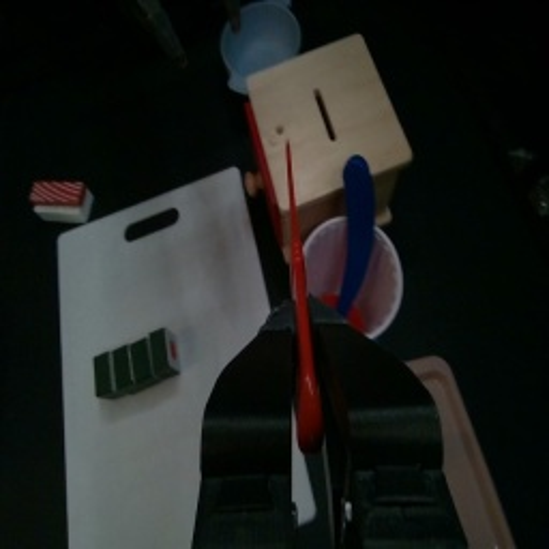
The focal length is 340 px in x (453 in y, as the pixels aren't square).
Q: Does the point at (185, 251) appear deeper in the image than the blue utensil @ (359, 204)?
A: Yep
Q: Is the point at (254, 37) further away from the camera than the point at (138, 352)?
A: Yep
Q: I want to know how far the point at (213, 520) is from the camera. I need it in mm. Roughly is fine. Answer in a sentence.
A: Relative to the camera, the point at (213, 520) sits at a depth of 66 mm.
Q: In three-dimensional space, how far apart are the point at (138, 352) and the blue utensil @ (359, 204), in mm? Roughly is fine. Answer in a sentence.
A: From the point at (138, 352) to the blue utensil @ (359, 204) it is 275 mm.
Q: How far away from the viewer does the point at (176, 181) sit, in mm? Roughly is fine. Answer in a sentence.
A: The camera sees the point at (176, 181) at a depth of 507 mm.
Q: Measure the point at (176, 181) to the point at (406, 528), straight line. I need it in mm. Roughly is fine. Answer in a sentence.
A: From the point at (176, 181) to the point at (406, 528) it is 496 mm.
